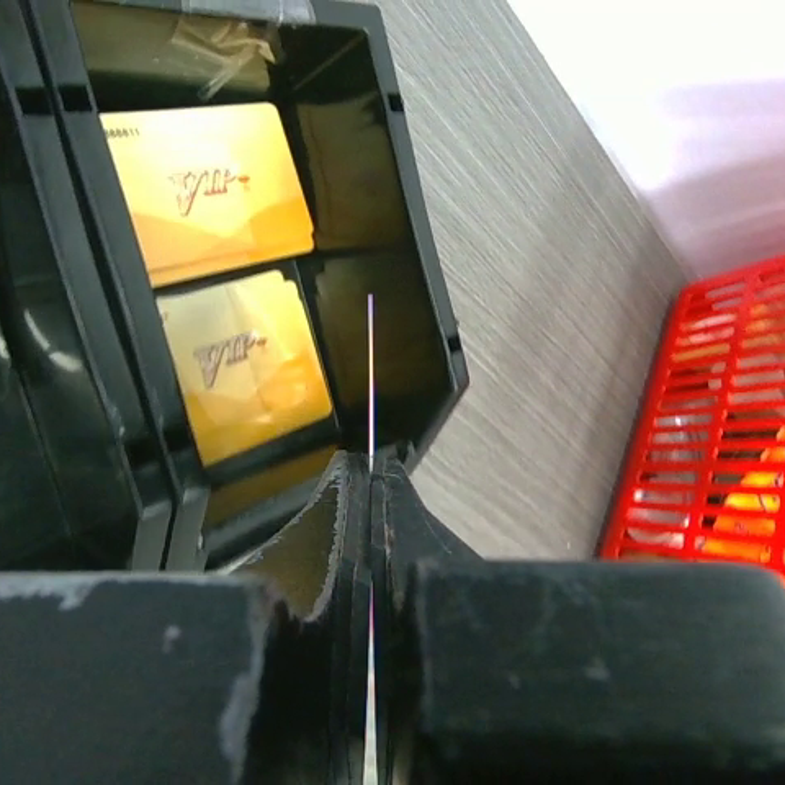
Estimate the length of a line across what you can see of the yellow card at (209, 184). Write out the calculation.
Physical size ≈ 6.0 cm
Edges: (192, 108), (229, 269)
Size in pixels = √((229 - 192)² + (269 - 108)²) = 165 px
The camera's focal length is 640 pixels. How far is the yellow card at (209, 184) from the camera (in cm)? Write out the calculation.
Distance from the camera = focal length × physical size / size in pixels = 640 × 6.0 / 165 = 23.3 cm
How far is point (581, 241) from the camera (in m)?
0.437
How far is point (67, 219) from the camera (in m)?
0.155
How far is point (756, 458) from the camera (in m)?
0.379
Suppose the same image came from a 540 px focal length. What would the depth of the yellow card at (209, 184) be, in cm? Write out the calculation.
Distance from the camera = focal length × physical size / size in pixels = 540 × 6.0 / 165 = 19.6 cm
